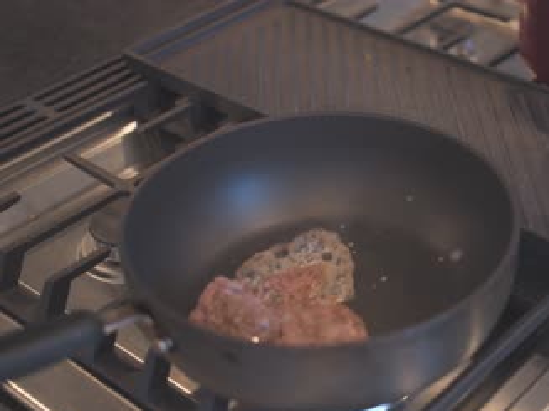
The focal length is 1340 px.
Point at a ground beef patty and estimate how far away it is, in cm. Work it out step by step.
Position in the image: (282, 306)
Edge pixels: (197, 304), (356, 314)
Span in the image = √((356 - 197)² + (314 - 304)²) = 159 px
Real span ≈ 10.9 cm
Depth = focal length × real span / span in the image = 1340 × 10.9 / 159 = 91.9 cm
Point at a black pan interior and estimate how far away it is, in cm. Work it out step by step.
Position in the image: (334, 188)
Edge pixels: (130, 212), (512, 215)
Span in the image = √((512 - 130)² + (215 - 212)²) = 382 px
Real span ≈ 29.5 cm
Depth = focal length × real span / span in the image = 1340 × 29.5 / 382 = 103.5 cm
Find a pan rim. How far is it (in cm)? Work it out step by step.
Position in the image: (350, 346)
Edge pixels: (121, 259), (517, 222)
Span in the image = √((517 - 121)² + (259 - 222)²) = 398 px
Real span ≈ 25.6 cm
Depth = focal length × real span / span in the image = 1340 × 25.6 / 398 = 86.2 cm
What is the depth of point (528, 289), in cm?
103.4
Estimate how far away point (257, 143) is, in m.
1.033
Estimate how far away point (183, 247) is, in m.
1.007
